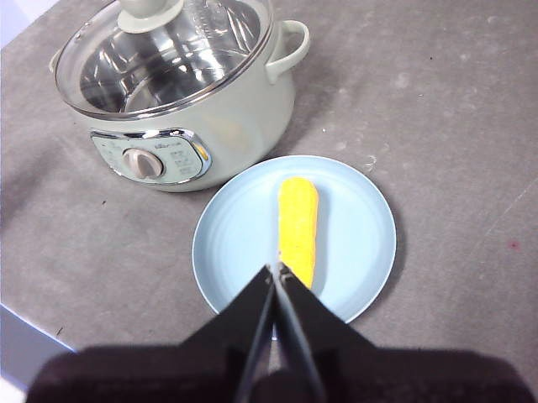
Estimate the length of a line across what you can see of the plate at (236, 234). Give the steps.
Physical size ≈ 19.9 cm
Opposite edges: (196, 228), (395, 244)
Size in pixels = sqrt((395 - 196)^2 + (244 - 228)^2) = 200 px
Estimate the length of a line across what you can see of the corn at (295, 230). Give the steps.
Physical size ≈ 3.5 cm
Opposite edges: (279, 230), (315, 232)
Size in pixels = sqrt((315 - 279)^2 + (232 - 230)^2) = 36 px
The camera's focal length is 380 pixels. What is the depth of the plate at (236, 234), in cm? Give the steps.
Distance from the camera = focal length * physical size / size in pixels = 380 * 19.9 / 200 = 37.8 cm
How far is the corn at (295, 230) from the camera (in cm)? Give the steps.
Distance from the camera = focal length * physical size / size in pixels = 380 * 3.5 / 36 = 36.9 cm
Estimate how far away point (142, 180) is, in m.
0.402
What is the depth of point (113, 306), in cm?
39.3
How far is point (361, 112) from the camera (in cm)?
47.2
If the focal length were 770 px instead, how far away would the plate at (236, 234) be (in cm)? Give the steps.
Distance from the camera = focal length * physical size / size in pixels = 770 * 19.9 / 200 = 76.6 cm
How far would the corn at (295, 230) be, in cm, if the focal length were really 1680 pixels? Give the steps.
Distance from the camera = focal length * physical size / size in pixels = 1680 * 3.5 / 36 = 163.3 cm
